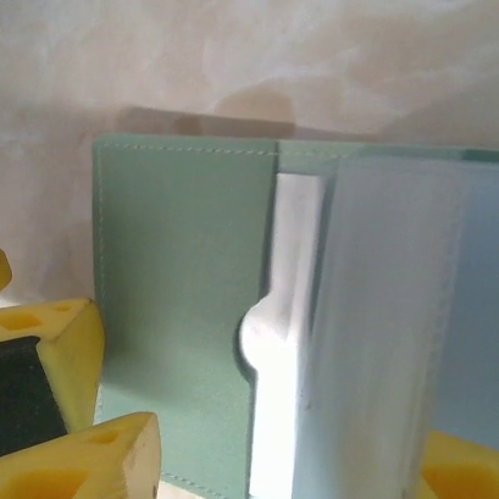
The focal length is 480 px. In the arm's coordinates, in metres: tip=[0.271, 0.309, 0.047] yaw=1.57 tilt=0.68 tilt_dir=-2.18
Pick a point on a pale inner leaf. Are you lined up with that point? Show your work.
Pale inner leaf: pixel (384, 360)
Going straight down, the gripper lands at: (331, 381)
Gap right in the picture ~ 0.023 m
Gap up in the picture ~ 0.017 m
Picture right, in the arm's axes = (cos(yaw), sin(yaw)) = (cos(1.57), sin(1.57)) = (0.001, 1.000)
Picture up, in the arm's axes = (-sin(yaw), cos(yaw)) = (-1.000, 0.001)
Move = gap right * picture right + gap up * picture up = 0.023 * (0.001, 1.000) + 0.017 * (-1.000, 0.001) = (-0.017, 0.023) m
New position = tip + move = (0.271, 0.309) + (-0.017, 0.023) = (0.254, 0.332) m
Distance to move = sqrt((-0.017)**2 + 0.023**2) = 0.029 m
Lined up (within 0.02 m)? 0.029 >= 0.02, so no
